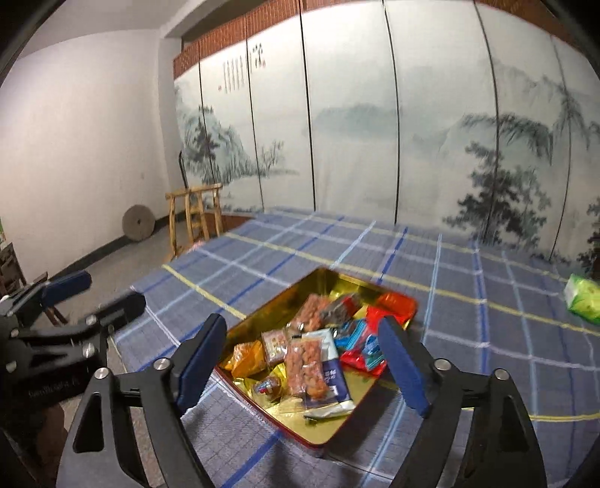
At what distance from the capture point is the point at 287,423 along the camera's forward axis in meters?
0.197

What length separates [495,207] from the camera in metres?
0.781

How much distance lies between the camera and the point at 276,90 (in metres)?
1.163

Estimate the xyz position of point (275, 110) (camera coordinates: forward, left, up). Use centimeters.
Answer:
(124.2, 16.0, 90.3)

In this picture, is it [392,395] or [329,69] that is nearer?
[392,395]

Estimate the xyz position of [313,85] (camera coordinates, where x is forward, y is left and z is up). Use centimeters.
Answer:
(102.3, -6.8, 92.8)

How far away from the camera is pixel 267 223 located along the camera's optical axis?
2.398 feet

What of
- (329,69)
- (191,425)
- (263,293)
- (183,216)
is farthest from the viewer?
(183,216)

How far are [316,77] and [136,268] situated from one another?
2249mm

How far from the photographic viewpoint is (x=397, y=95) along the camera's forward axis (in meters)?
0.832

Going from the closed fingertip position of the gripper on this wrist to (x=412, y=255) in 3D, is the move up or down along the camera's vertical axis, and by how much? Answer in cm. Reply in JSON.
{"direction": "up", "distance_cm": 3.4}

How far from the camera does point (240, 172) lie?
5.447 feet

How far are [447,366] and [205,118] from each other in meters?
2.062

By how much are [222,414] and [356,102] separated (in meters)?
1.265

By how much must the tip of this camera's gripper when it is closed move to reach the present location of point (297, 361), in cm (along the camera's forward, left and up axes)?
(10.7, 0.6, -8.2)

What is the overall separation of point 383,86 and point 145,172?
2911 mm

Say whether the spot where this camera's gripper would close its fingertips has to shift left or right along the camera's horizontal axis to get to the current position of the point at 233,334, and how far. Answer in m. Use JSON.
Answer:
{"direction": "left", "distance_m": 0.086}

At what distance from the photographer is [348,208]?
1268 millimetres

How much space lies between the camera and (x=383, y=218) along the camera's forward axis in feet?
3.856

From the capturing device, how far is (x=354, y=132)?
1.045m

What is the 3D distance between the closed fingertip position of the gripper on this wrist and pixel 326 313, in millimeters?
187

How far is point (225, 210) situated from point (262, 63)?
1.270 m

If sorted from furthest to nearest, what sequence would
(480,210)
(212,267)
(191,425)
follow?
(480,210)
(212,267)
(191,425)

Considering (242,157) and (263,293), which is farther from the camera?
(242,157)

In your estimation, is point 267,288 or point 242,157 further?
point 242,157

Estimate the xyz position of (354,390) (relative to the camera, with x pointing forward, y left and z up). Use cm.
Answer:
(22.9, -6.2, -15.8)

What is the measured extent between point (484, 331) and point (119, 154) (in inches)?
132.76
